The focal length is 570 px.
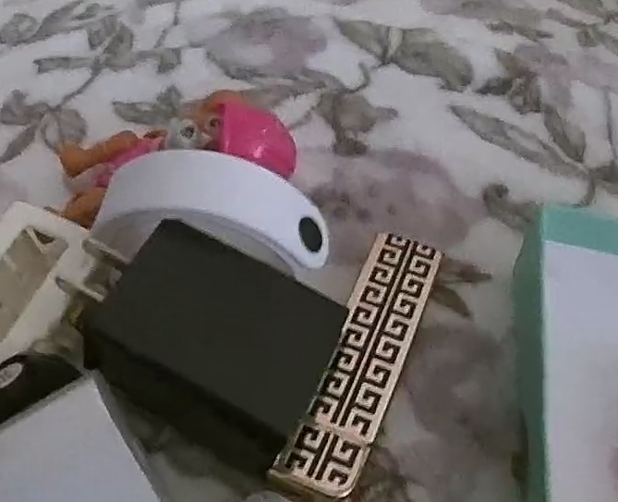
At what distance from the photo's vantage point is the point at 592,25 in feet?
0.983

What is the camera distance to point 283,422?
115 mm

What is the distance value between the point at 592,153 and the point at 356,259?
4.71 inches

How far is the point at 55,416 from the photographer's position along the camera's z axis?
0.105 m

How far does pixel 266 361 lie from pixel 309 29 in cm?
19.9

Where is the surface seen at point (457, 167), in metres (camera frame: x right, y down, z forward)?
(0.054, -0.033, 0.205)

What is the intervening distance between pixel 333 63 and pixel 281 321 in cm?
15.7

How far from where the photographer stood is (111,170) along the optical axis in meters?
0.176

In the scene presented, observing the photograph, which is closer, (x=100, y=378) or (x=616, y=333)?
(x=100, y=378)

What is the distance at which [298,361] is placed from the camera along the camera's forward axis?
12.4 cm

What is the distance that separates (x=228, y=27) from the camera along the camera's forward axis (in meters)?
0.273

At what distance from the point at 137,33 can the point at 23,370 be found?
0.216 metres

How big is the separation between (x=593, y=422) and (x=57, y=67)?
0.279 m

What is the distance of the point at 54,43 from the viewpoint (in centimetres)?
28.5

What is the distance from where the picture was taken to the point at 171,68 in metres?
0.251

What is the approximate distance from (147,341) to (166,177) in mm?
43

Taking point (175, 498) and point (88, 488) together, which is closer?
point (88, 488)

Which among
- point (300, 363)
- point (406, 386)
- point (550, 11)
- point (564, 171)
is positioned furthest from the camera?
point (550, 11)

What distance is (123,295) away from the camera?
119 millimetres

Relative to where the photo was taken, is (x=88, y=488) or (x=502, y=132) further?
(x=502, y=132)

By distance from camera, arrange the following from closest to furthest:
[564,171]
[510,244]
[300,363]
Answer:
[300,363] → [510,244] → [564,171]

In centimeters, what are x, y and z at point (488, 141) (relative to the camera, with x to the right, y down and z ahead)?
(6.9, -4.6, 21.5)

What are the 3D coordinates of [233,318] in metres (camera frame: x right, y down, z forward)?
(-0.017, 0.015, 0.124)
